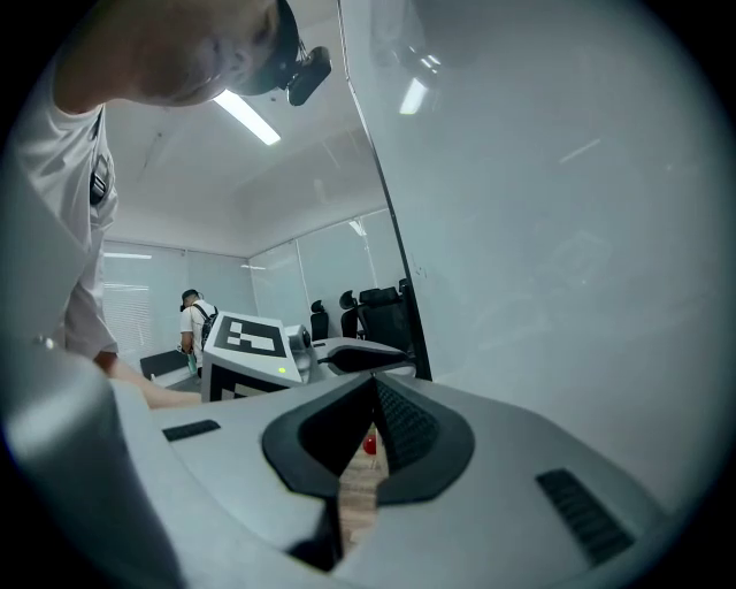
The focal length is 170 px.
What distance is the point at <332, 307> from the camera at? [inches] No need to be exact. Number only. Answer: 99
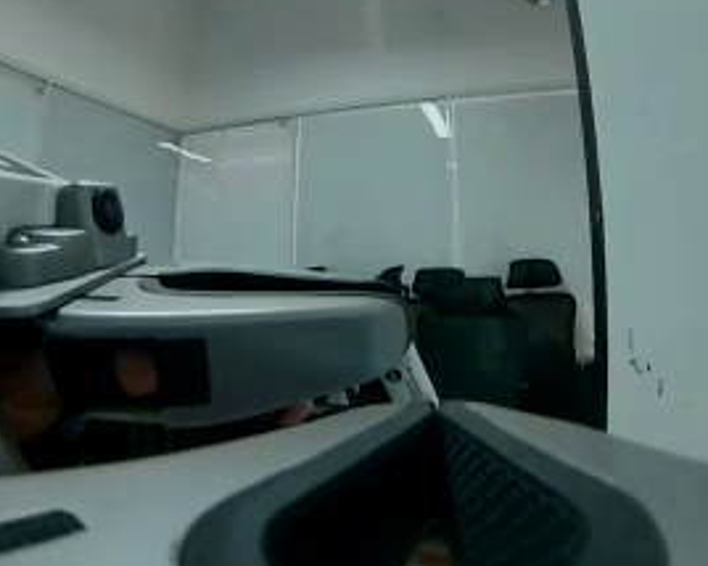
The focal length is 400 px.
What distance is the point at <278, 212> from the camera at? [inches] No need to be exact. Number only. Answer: 109
